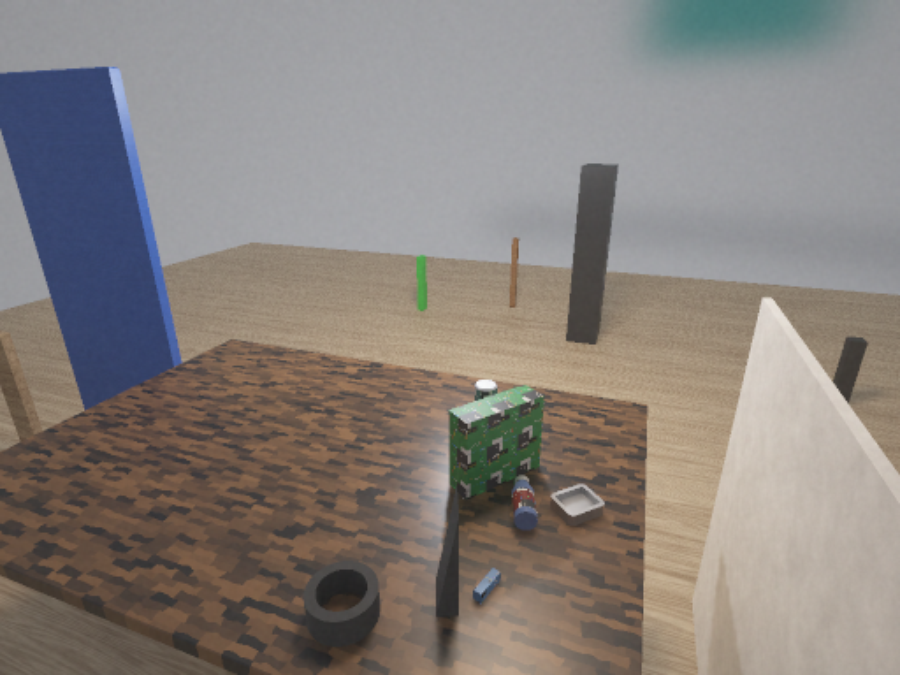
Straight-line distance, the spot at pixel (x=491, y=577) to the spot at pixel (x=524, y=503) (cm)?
16 centimeters

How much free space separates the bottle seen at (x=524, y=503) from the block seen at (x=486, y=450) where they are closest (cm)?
3 centimeters

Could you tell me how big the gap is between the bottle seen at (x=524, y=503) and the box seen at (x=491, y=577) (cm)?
12 centimeters

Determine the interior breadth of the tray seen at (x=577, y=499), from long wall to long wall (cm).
5 centimeters

